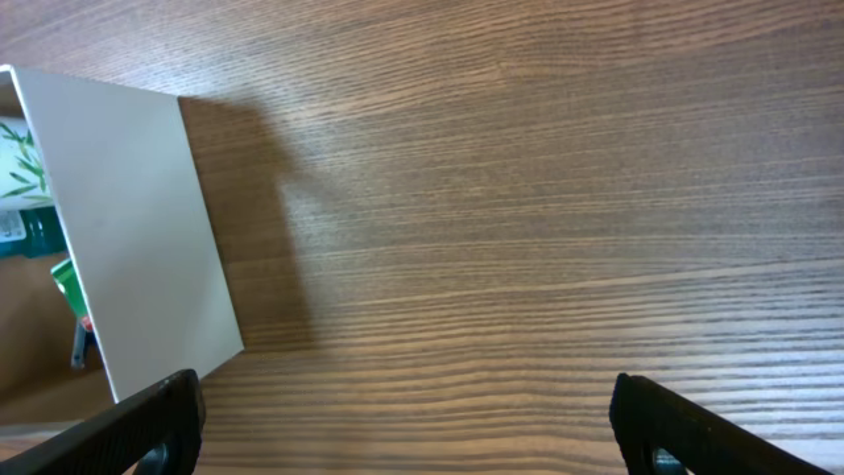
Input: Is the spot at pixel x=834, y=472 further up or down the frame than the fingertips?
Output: In the frame, the spot at pixel x=834, y=472 appears further down.
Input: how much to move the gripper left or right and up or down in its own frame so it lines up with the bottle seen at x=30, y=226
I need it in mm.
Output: It's 264 millimetres to the left and 42 millimetres down in the gripper's frame.
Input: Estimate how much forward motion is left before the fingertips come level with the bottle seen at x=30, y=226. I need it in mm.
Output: About 191 millimetres along the axis.
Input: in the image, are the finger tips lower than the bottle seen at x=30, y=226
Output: Yes.
